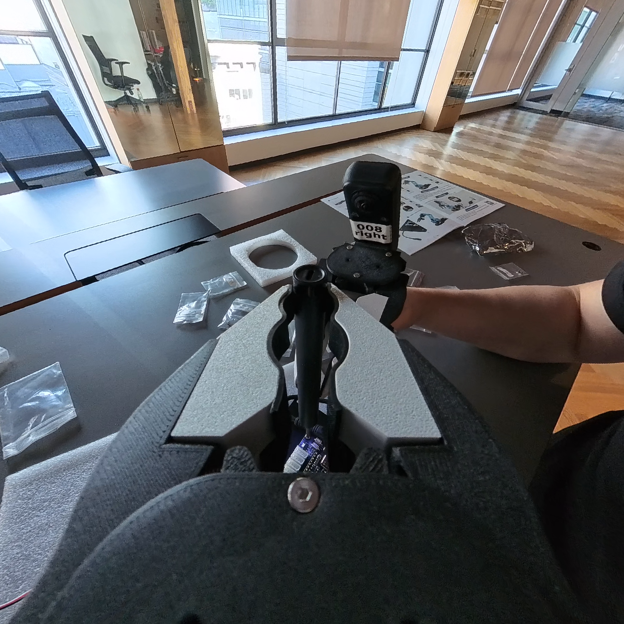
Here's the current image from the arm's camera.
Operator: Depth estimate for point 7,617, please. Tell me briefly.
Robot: It's roughly 7.2 inches from the lens.
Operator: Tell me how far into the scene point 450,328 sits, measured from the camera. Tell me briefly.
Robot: About 13.0 inches.
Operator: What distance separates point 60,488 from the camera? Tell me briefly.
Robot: Approximately 9.2 inches.
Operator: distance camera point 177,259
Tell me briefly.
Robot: Around 18.5 inches.
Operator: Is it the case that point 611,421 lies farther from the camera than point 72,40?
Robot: No
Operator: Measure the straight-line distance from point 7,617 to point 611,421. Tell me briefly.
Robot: Best guess: 22.9 inches.
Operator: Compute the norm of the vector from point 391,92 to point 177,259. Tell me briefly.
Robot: Roughly 247.0 inches in a straight line.
